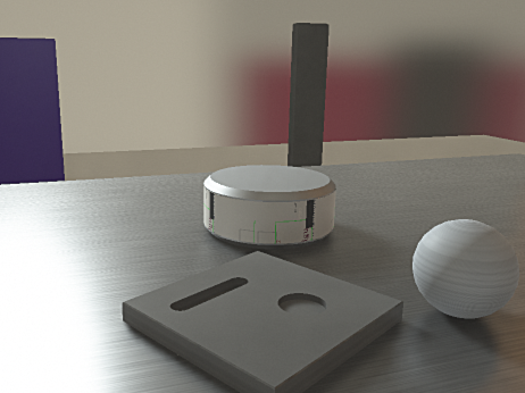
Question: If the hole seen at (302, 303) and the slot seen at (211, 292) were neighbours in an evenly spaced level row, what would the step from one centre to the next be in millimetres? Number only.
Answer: 40

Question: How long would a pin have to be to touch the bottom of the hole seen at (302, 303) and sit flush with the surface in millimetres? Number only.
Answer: 3

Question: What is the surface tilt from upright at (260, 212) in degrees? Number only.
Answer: 0

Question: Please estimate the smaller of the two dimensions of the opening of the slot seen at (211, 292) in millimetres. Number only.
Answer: 9

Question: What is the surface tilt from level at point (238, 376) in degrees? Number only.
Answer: 89

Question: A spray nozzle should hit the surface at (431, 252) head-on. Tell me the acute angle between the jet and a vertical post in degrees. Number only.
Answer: 63

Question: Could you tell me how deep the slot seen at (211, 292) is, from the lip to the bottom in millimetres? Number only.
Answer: 5

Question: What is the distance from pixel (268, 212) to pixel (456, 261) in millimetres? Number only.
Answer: 113

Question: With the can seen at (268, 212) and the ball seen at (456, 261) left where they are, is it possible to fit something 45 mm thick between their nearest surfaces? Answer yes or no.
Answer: yes

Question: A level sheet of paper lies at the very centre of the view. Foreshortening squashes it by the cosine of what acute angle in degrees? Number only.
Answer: 75

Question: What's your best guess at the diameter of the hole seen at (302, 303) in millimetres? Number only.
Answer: 21

